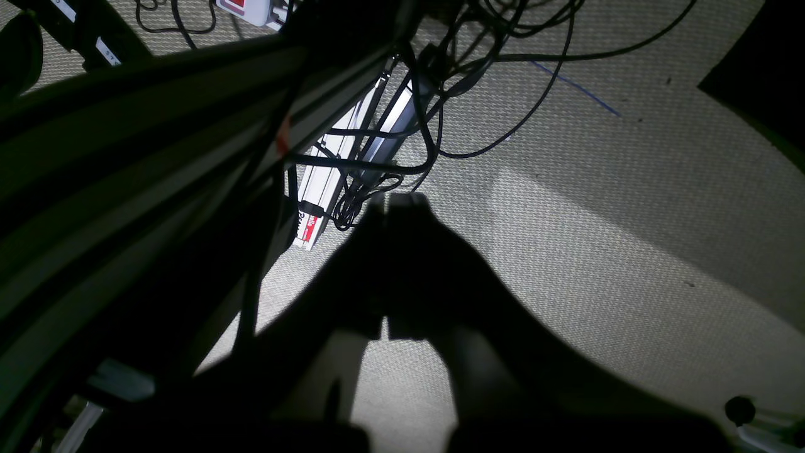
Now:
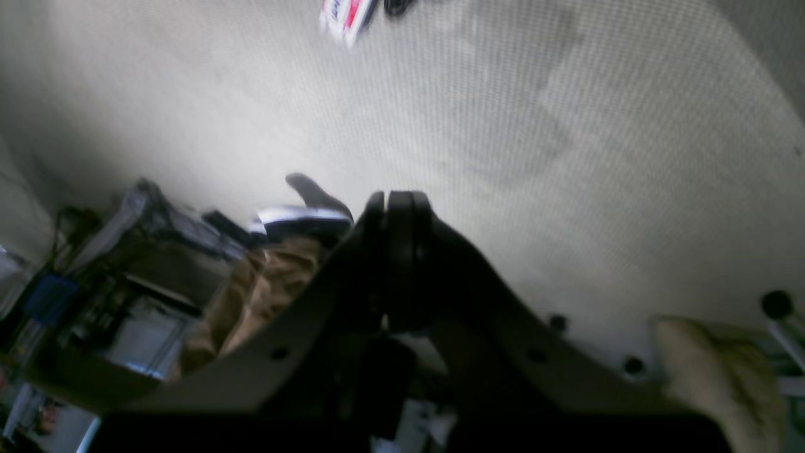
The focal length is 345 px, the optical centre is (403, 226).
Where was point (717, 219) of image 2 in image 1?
[647, 344]
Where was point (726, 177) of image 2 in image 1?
[635, 311]
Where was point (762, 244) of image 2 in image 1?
[695, 360]
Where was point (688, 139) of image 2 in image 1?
[592, 287]
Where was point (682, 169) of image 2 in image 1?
[598, 309]
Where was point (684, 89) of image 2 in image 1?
[572, 255]
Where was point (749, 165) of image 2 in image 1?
[648, 300]
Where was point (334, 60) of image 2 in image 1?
[298, 257]
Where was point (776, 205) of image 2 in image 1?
[686, 328]
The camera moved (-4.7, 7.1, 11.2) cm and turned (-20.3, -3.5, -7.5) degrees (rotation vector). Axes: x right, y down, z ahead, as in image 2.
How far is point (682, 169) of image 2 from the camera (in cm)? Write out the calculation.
In image 1: (598, 309)
Lens distortion: small
With the camera's turn undone = (598, 309) rotated by (20.3, 3.5, 7.5) degrees = (615, 212)
Disparity in x = 615 - 682 = -67 px
Pixels from centre = 615 - 403 = 212 px
Depth = (focal length · move right - pixels from centre · move ahead) / disparity = (345 · (-4.7) - 212 · 11.2) / (-67) = (-1621.5 - 2374.4) / (-67) = -3995.9 / (-67) = 59.6 cm
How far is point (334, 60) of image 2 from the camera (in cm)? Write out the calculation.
In image 1: (298, 257)
Lens distortion: small
With the camera's turn undone = (298, 257) rotated by (20.3, 3.5, 7.5) degrees = (322, 120)
Disparity in y = 120 - 60 = 60 px
Pixels from centre = 120 - 226 = -106 px
Depth = (focal length · move down - pixels from centre · move ahead) / disparity = (345 · 7.1 - (-106) · 11.2) / 60 = (2449.5 - (-1187.2)) / 60 = 3636.7 / 60 = 60.6 cm
